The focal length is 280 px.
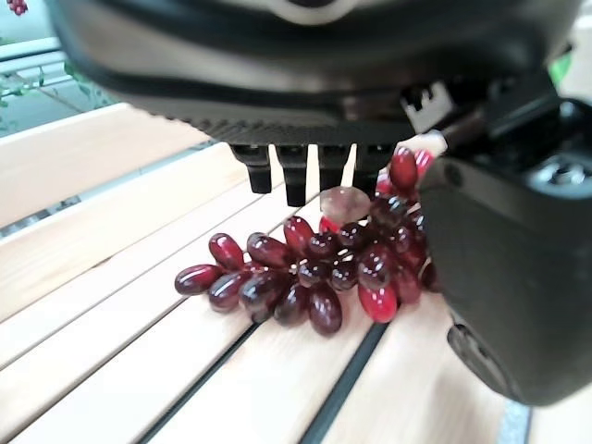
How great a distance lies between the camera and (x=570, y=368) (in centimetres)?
6.3

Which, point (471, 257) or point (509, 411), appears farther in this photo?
point (509, 411)

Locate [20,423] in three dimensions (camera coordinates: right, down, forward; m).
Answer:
(-0.159, 0.106, 0.151)

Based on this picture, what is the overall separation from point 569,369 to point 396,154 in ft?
0.49

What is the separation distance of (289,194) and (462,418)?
0.469 feet

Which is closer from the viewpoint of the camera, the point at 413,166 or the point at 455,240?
the point at 455,240

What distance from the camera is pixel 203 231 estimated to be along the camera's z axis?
0.28 metres

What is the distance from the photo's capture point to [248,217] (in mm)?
295

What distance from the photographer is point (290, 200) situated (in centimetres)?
17.2

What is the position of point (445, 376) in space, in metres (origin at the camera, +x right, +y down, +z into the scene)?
(0.070, 0.075, 0.146)

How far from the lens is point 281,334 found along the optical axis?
174mm

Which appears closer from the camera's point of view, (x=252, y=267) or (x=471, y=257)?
(x=471, y=257)

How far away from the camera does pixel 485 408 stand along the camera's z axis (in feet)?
0.44

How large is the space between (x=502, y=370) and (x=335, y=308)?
0.10 meters

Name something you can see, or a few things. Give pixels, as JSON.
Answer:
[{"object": "grapes", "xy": [314, 272]}]

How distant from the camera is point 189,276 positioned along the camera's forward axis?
186 mm

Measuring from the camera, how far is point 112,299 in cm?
22.0

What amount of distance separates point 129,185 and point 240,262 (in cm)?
16.2
